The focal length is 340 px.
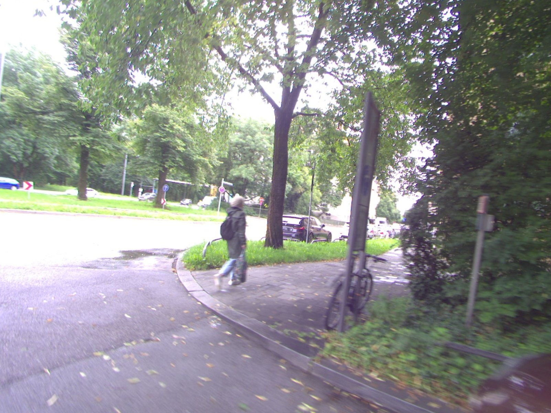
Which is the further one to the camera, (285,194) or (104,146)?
(104,146)

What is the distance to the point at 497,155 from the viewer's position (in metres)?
5.41

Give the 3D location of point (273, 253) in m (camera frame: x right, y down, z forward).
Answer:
(-0.06, 1.32, 9.92)

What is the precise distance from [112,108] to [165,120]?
26.7 metres

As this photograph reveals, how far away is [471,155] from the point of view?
6.35 metres

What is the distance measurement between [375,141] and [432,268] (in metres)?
2.51

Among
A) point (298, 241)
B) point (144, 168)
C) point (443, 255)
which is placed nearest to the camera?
point (443, 255)

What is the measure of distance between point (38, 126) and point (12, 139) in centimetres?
2047

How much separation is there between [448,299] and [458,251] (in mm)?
845

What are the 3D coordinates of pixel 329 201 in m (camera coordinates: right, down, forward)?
(10.39, -0.83, 65.19)

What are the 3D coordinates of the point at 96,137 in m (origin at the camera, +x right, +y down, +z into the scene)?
(-14.75, -5.50, 29.36)

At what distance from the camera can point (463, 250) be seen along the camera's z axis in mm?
5436

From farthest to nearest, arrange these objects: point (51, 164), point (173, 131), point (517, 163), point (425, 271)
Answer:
point (51, 164)
point (173, 131)
point (425, 271)
point (517, 163)

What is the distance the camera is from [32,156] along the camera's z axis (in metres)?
51.1

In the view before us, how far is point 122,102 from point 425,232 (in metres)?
5.76

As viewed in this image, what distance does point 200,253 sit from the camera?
846cm

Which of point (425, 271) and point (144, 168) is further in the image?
point (144, 168)

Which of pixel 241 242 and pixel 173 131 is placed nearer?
pixel 241 242

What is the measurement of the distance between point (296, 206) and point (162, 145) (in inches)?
1227

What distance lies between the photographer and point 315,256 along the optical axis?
10742mm

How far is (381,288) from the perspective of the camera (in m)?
7.39

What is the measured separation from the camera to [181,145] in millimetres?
30195

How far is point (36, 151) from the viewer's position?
2116 inches
